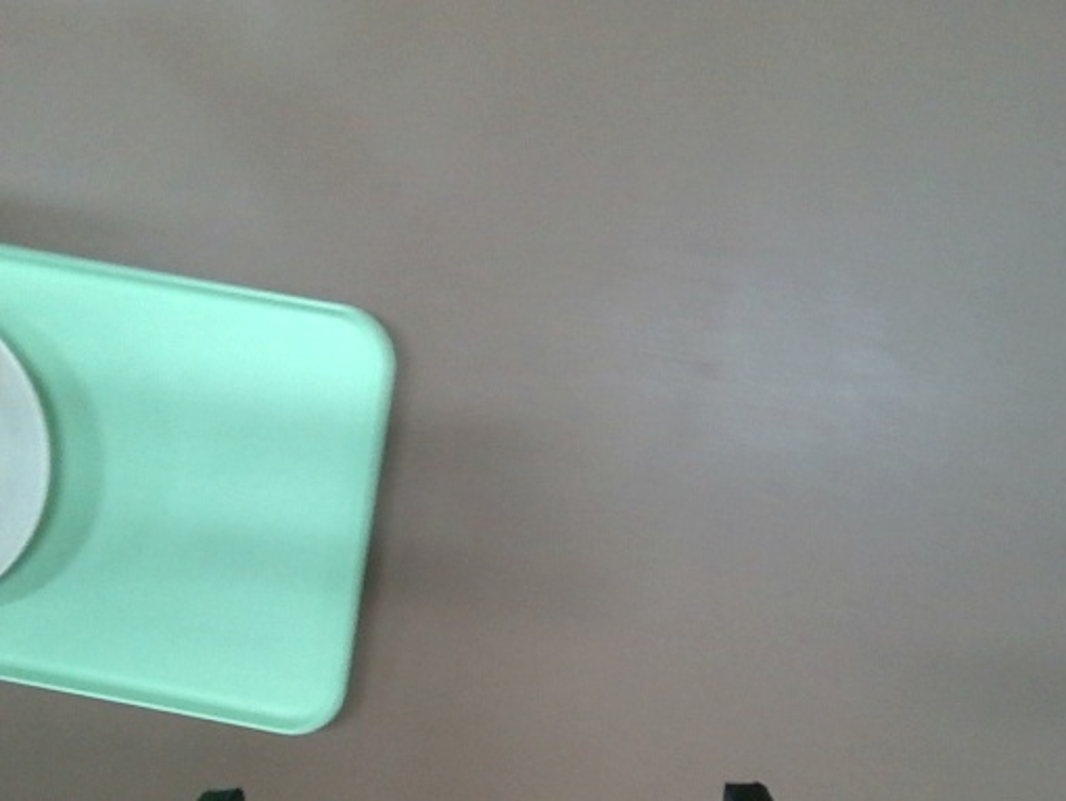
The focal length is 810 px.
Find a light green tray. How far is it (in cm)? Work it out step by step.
Position in the image: (189, 576)
Edge pixels: (64, 689), (139, 271)
Size in the image = sqrt((139 - 64)^2 + (689 - 271)^2) = 425 px
Actual size: about 26.5 cm
Depth = focal length * actual size / size in the image = 810 * 26.5 / 425 = 50.5 cm
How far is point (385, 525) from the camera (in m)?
0.49
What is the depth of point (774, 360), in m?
0.47
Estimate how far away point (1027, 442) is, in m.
0.47
